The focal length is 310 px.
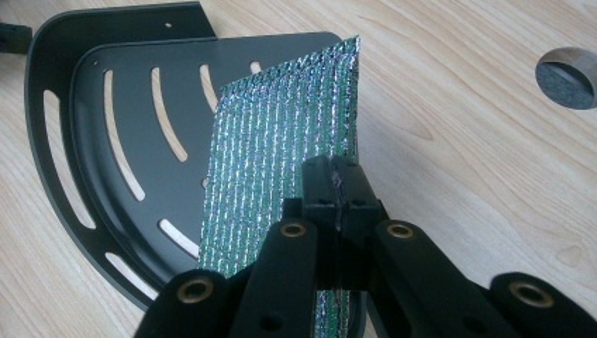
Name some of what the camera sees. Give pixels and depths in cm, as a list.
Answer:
- silvery green ribbed pouch (282, 169): 13.8 cm

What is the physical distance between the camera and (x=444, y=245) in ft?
0.625

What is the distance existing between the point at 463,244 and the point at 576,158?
95 millimetres

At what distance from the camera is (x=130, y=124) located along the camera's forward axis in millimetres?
234

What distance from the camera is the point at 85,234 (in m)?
0.180

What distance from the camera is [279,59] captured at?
237 mm

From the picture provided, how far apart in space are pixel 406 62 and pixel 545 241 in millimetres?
149

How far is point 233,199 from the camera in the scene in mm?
162

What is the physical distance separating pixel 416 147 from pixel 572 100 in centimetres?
11.8

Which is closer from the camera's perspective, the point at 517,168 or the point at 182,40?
the point at 517,168

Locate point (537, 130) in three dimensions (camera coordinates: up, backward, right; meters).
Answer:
(0.026, -0.206, 0.162)

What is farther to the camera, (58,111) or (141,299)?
(58,111)

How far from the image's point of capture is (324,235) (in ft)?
0.262

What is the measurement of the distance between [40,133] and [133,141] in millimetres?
55

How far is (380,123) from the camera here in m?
0.217

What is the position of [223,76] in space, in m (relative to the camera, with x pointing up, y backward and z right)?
(0.072, -0.238, -0.058)

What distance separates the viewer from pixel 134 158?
22.5cm

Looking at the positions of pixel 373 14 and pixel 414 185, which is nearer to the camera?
pixel 414 185
